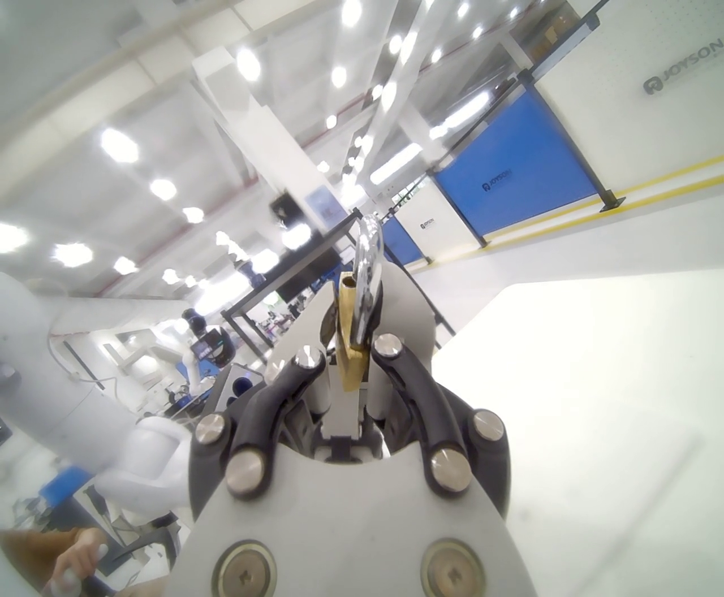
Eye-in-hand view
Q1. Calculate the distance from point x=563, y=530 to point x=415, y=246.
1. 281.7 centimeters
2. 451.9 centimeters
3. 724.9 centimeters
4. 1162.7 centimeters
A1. 2. 451.9 centimeters

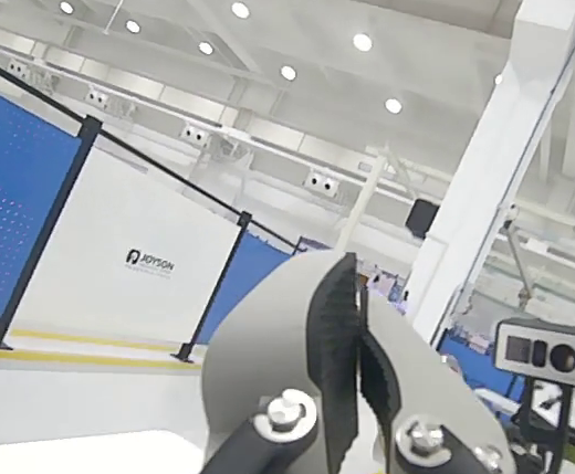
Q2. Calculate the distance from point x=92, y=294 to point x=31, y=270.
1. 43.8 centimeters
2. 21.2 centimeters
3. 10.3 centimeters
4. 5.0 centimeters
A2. 1. 43.8 centimeters

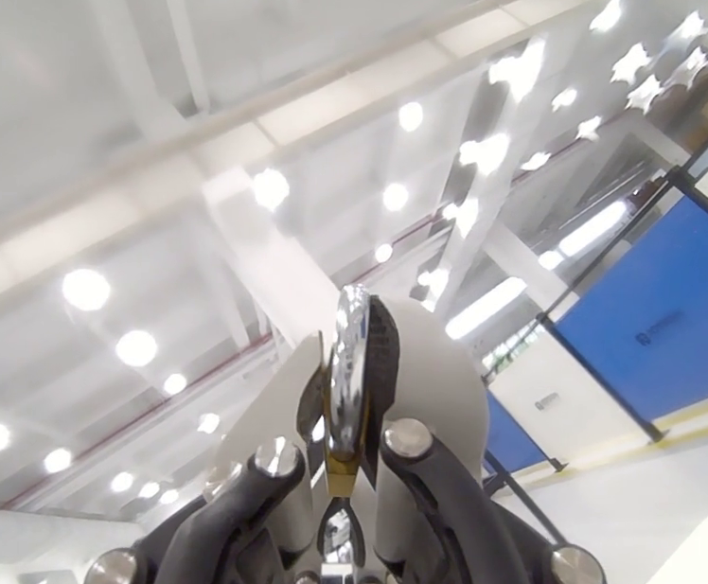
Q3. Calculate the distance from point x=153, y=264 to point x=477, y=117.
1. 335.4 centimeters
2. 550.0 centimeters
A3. 1. 335.4 centimeters

